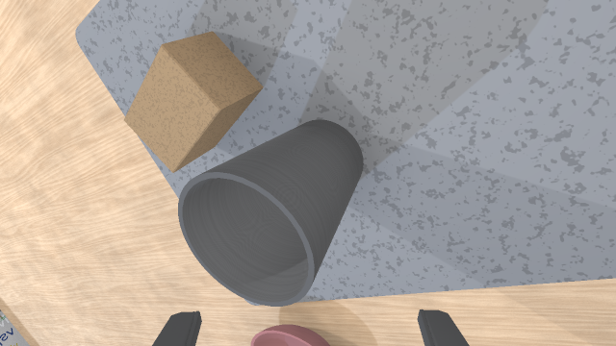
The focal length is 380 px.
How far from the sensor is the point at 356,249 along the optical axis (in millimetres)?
291

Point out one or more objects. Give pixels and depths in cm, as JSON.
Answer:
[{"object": "cup", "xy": [256, 228], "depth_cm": 23.8}, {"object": "box", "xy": [191, 98], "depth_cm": 23.0}]

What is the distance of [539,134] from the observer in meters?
0.198

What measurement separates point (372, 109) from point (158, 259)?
0.322m

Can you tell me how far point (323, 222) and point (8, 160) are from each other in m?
0.503

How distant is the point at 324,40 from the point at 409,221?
0.130 m

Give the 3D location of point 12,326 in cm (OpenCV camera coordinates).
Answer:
(-66.7, 34.6, 86.2)

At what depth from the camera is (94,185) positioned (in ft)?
1.389

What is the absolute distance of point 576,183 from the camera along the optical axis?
20.1cm

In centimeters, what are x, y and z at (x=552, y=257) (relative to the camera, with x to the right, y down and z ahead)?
(14.4, 4.9, 22.5)

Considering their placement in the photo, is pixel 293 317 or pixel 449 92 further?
pixel 293 317

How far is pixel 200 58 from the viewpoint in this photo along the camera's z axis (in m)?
0.236

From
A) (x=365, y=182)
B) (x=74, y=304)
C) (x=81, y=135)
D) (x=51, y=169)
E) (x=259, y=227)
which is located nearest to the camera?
(x=259, y=227)

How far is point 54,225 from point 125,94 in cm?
30.2

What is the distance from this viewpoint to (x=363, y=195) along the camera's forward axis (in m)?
0.265

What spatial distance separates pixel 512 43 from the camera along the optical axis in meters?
0.185

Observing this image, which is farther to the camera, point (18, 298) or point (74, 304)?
point (18, 298)

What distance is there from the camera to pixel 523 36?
181 mm
